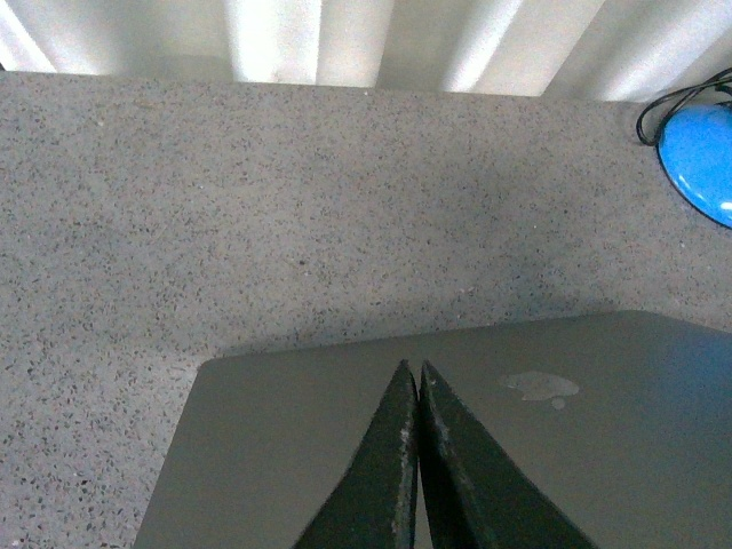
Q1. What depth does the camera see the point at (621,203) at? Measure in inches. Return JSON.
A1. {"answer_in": 15.3}

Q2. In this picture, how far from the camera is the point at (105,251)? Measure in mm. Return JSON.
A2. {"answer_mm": 284}

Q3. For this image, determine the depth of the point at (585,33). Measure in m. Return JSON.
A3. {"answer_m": 0.365}

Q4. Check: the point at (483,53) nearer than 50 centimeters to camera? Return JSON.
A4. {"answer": true}

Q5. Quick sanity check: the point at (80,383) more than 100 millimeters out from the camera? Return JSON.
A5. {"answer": true}

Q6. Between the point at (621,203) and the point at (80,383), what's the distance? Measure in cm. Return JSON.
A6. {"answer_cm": 42.0}

